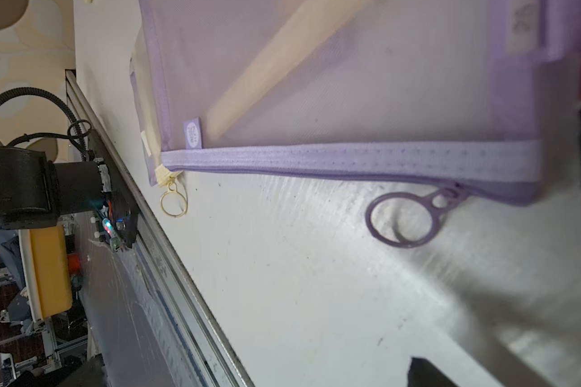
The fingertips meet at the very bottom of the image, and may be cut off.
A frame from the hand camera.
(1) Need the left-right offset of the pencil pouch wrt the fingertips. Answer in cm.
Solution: right by 3.5 centimeters
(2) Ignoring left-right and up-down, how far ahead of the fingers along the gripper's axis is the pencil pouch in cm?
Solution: approx. 7.1 centimeters
